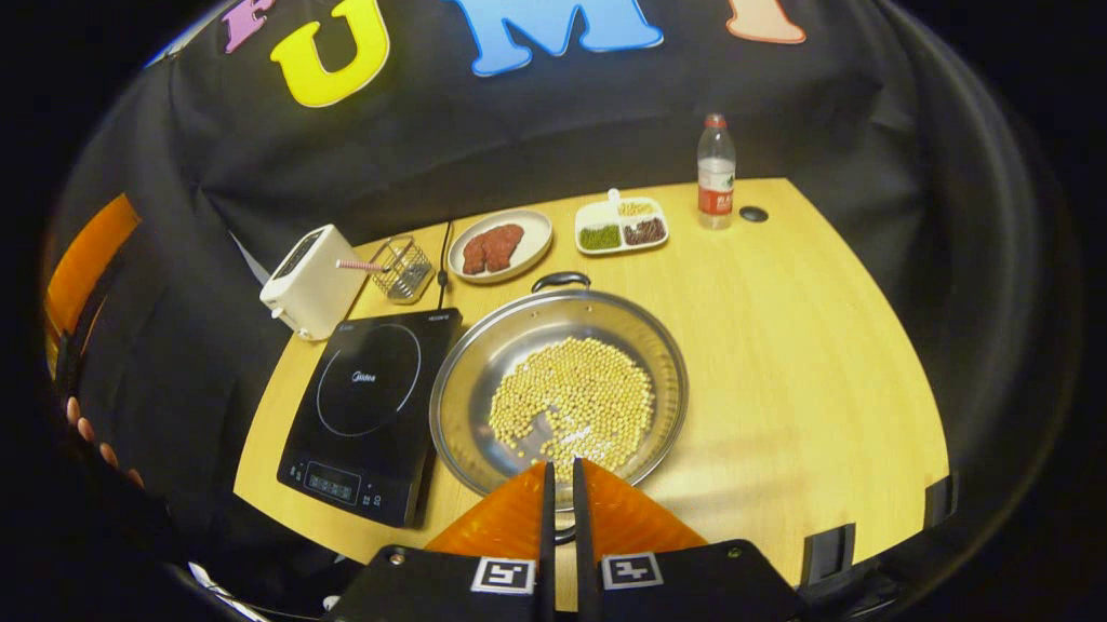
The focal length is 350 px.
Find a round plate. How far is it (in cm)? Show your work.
Position in the image: (531, 220)
Endpoints: (446, 264), (552, 229)
Size in pixels = √((552 − 446)² + (264 − 229)²) = 112 px
True size ≈ 21.0 cm
Depth = focal length × true size ÷ size in pixels = 350 × 21.0 ÷ 112 = 65.6 cm
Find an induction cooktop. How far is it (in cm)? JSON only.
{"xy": [358, 447], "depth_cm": 34.5}
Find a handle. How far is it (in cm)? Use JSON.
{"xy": [564, 276], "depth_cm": 50.8}
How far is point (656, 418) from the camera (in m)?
0.318
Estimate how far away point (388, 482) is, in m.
0.309
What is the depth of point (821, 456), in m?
0.262
